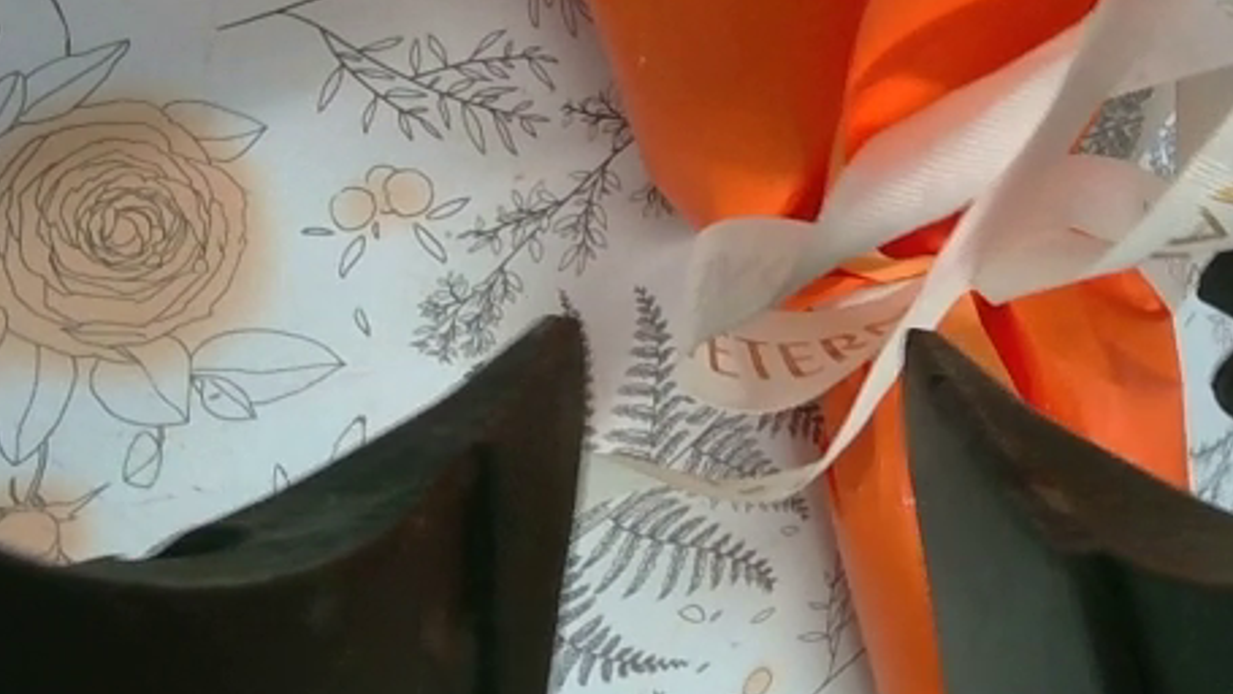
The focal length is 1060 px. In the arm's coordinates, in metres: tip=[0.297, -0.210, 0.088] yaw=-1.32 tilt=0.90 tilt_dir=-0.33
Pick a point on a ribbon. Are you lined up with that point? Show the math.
Ribbon: at (784, 351)
Going straight down, the gripper lands at: (520, 253)
Offset right in the picture ~ 0.033 m
Offset up in the picture ~ -0.015 m
Picture right, in the arm's axes = (cos(yaw), sin(yaw)) = (cos(-1.32), sin(-1.32)) = (0.248, -0.969)
Picture up, in the arm's axes = (-sin(yaw), cos(yaw)) = (0.969, 0.248)
Move = offset right * picture right + offset up * picture up = 0.033 * (0.248, -0.969) + (-0.015) * (0.969, 0.248) = (-0.006, -0.036) m
Target = tip + move = (0.297, -0.210) + (-0.006, -0.036) = (0.291, -0.246) m
Distance to move = sqrt((-0.006)**2 + (-0.036)**2) = 0.036 m
Lined up (within 0.02 m)? 0.036 >= 0.02, so no
